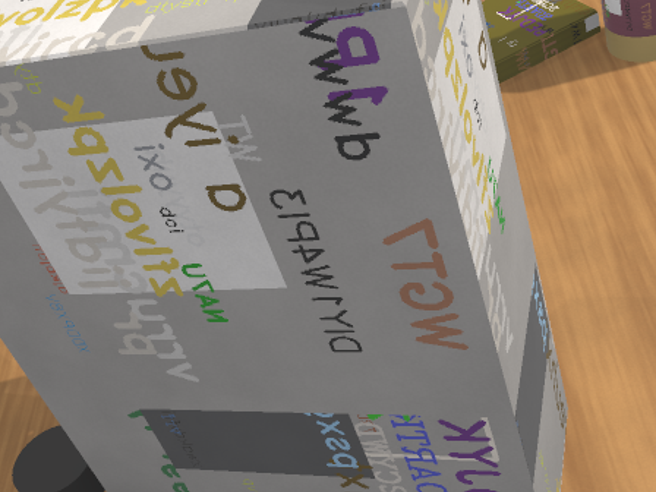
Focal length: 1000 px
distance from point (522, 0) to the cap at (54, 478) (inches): 14.5
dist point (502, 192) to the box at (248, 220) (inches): 2.9
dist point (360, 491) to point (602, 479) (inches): 3.4
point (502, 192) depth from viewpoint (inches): 11.1
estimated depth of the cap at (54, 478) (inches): 15.5
